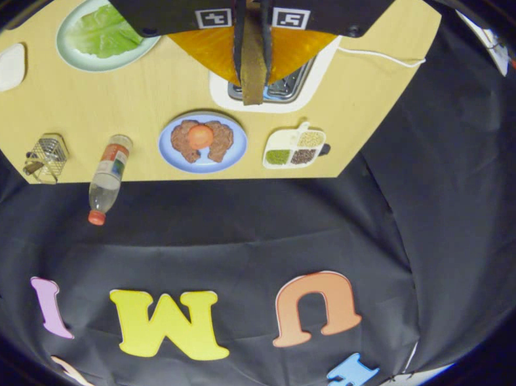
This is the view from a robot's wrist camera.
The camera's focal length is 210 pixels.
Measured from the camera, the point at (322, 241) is 694 mm away.
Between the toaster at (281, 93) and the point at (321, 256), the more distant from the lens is the point at (321, 256).
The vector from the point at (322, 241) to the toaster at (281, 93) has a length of 608 mm.
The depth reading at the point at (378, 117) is 459 mm.
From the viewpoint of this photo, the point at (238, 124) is 422 mm away.
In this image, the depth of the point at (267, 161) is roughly 571 mm.
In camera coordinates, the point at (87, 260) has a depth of 520 mm.
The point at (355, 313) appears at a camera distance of 568 mm.
